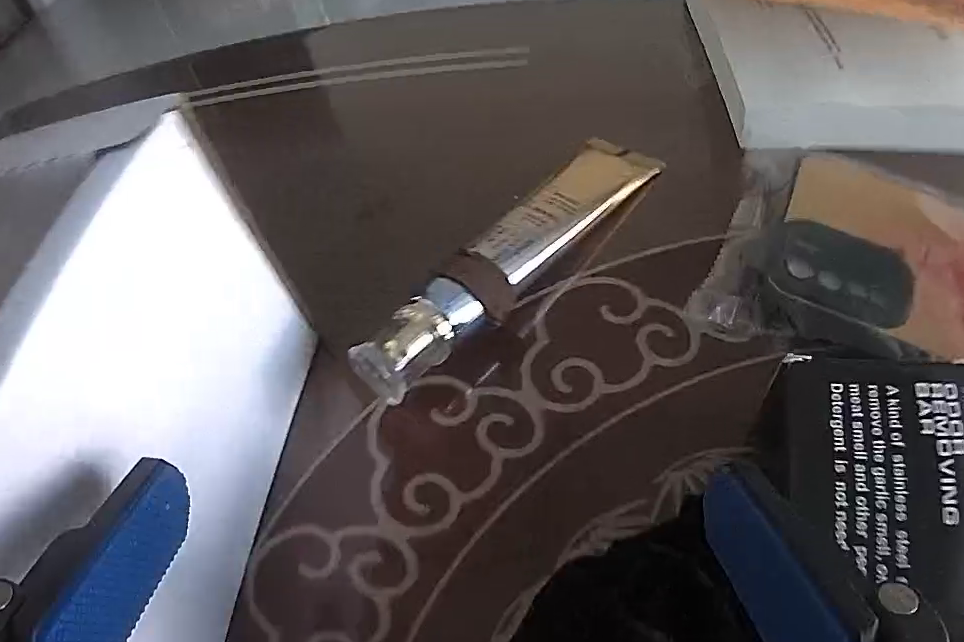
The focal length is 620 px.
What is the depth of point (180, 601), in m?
0.150
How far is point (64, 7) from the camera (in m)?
3.302
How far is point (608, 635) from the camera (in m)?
0.115
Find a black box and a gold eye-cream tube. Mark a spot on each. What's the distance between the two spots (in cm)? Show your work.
Black box: pixel (877, 450), depth ≈ 12.4 cm
Gold eye-cream tube: pixel (483, 278), depth ≈ 21.2 cm
Offset in the image plane ≈ 10.6 cm
Depth offset = 21.2 - 12.4 = 8.8 cm
Total distance = √(offset in the image plane² + depth offset²) = √(10.6² + 8.8²) = 13.8 cm
